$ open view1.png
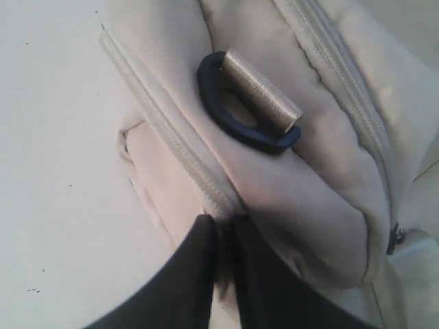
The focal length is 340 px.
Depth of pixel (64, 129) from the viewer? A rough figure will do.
Approximately 12 inches.
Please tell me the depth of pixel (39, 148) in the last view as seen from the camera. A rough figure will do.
Approximately 12 inches.
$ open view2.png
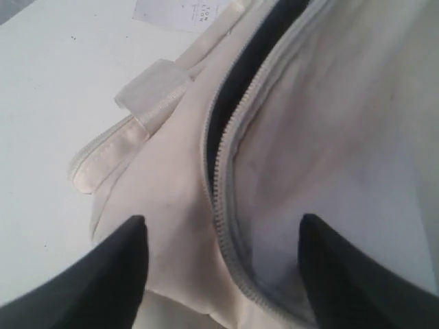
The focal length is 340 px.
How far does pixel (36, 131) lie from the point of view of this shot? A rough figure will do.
Approximately 14 inches.
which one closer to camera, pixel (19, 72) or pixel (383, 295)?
Pixel (383, 295).
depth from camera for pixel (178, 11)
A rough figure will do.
Approximately 16 inches.
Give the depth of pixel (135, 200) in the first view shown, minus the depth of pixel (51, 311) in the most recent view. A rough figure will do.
9 inches.
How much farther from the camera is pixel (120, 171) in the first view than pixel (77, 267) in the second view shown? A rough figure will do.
9 inches.
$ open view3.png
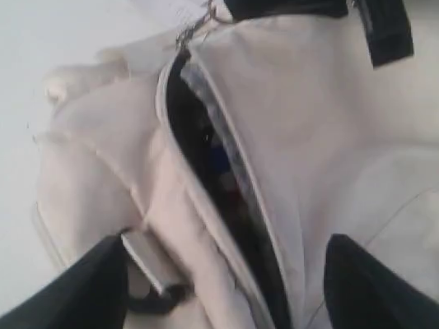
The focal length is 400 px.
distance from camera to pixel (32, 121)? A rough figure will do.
Approximately 16 inches.
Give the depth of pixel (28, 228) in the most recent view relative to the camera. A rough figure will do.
Approximately 14 inches.
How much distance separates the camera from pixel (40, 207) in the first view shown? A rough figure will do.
Approximately 11 inches.
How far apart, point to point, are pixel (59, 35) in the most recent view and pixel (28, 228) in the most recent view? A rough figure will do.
Approximately 9 inches.
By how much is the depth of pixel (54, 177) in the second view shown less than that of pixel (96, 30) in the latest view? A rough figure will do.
5 inches.
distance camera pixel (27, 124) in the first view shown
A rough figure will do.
Approximately 12 inches.
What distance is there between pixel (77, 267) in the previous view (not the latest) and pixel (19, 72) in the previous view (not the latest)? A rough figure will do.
Approximately 15 inches.
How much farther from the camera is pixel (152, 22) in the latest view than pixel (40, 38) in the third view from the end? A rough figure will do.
7 inches.
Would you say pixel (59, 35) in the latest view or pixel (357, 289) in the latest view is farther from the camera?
Pixel (59, 35) in the latest view.
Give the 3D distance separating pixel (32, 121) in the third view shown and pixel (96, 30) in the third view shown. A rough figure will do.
Approximately 5 inches.
